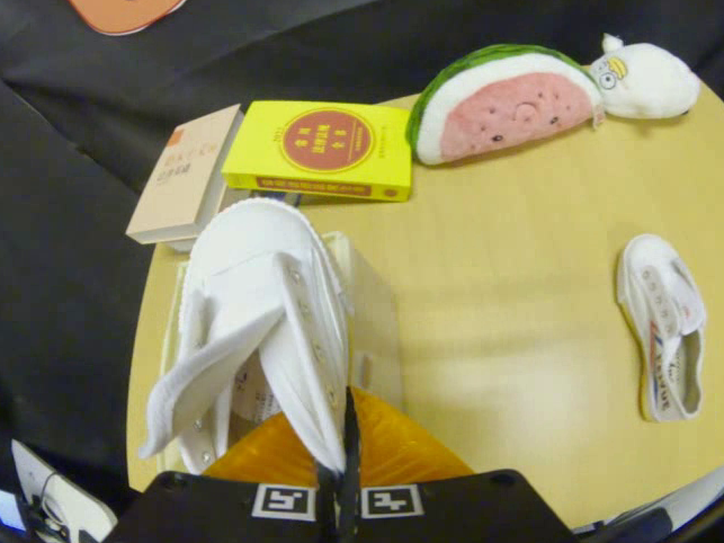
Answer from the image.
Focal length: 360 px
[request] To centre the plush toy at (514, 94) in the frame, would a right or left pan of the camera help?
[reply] right
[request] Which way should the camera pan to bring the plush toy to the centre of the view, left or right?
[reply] right
